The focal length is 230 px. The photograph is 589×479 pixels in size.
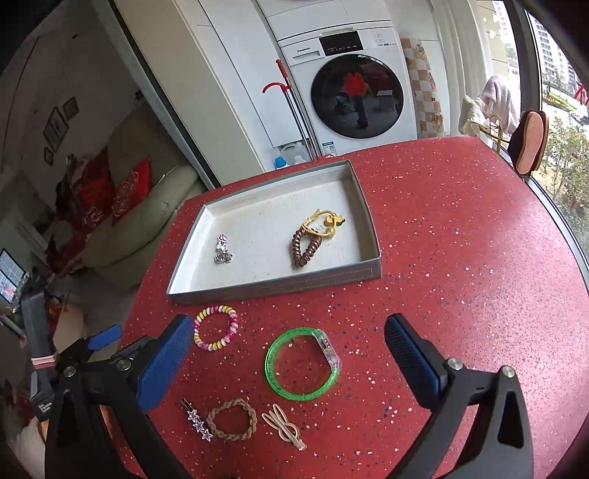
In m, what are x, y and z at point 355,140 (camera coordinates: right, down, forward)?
(0.380, -0.633, 1.147)

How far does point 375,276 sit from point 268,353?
0.140 m

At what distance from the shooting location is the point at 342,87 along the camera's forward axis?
0.911 meters

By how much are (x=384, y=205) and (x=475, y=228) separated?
5.49 inches

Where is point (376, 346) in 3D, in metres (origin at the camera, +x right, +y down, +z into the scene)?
(0.084, 0.091, 0.193)

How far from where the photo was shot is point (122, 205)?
114.1cm

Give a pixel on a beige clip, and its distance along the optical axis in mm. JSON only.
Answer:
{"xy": [283, 427], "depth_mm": 167}

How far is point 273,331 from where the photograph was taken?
245 millimetres

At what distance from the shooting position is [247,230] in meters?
0.375

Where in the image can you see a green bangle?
[302,363]

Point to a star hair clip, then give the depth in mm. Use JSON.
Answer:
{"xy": [197, 419], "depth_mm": 189}

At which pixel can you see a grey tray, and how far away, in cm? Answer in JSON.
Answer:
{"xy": [279, 289], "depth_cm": 26.0}

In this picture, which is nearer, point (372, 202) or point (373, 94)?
point (372, 202)

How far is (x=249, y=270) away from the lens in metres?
0.313

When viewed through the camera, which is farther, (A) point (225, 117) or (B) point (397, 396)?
(A) point (225, 117)

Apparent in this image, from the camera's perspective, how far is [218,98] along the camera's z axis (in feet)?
2.572

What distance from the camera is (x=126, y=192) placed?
1.152m

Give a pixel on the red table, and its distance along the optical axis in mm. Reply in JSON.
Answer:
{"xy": [459, 239], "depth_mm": 221}

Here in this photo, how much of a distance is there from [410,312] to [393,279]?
44 mm

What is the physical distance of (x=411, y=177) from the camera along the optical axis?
32.2cm

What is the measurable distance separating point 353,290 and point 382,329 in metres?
0.057

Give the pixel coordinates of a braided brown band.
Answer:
[230,418]

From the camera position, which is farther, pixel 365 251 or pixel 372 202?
pixel 372 202
